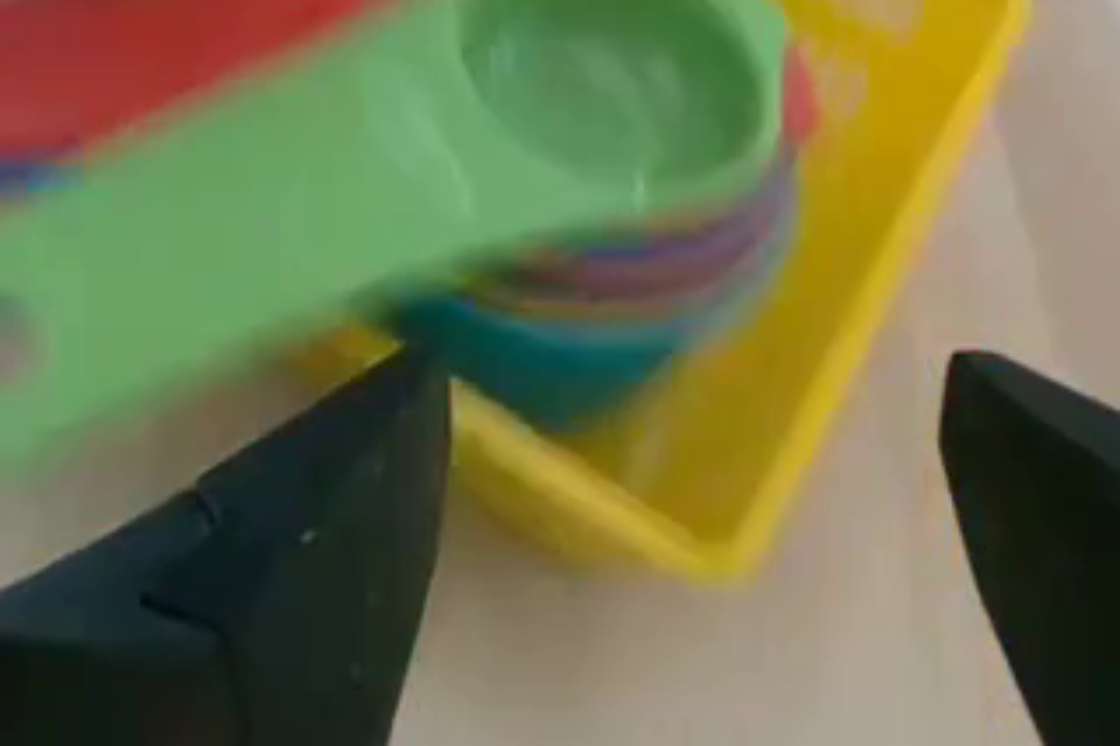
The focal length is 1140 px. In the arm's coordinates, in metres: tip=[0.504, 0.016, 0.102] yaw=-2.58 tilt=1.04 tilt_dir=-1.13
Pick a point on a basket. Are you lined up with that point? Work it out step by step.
Basket: at (873, 264)
Where the gripper would land if it went straight down: (506, 714)
Offset right in the image ≈ 0.052 m
Offset up in the image ≈ 0.064 m
Image right, in the arm's axes = (cos(yaw), sin(yaw)) = (cos(-2.58), sin(-2.58)) = (-0.846, -0.533)
Image up, in the arm's axes = (-sin(yaw), cos(yaw)) = (0.533, -0.846)
Move = offset right × image right + offset up × image up = 0.052 × (-0.846, -0.533) + 0.064 × (0.533, -0.846) = (-0.010, -0.082) m
Goal = tip + move = (0.504, 0.016) + (-0.010, -0.082) = (0.494, -0.066) m
Distance to move = √((-0.010)² + (-0.082)²) = 0.083 m
Lined up (within 0.02 m)? 0.083 ≥ 0.02, so no
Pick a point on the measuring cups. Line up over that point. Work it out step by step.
Measuring cups: at (484, 155)
Where the gripper would land if it went straight down: (506, 714)
Offset right in the image ≈ -0.019 m
Offset up in the image ≈ 0.052 m
Image right, in the arm's axes = (cos(yaw), sin(yaw)) = (cos(-2.58), sin(-2.58)) = (-0.846, -0.533)
Image up, in the arm's axes = (-sin(yaw), cos(yaw)) = (0.533, -0.846)
Move = offset right × image right + offset up × image up = -0.019 × (-0.846, -0.533) + 0.052 × (0.533, -0.846) = (0.044, -0.034) m
Goal = tip + move = (0.504, 0.016) + (0.044, -0.034) = (0.548, -0.018) m
Distance to move = √(0.044² + (-0.034)²) = 0.056 m
Already lined up (within 0.02 m)? 0.056 ≥ 0.02, so no
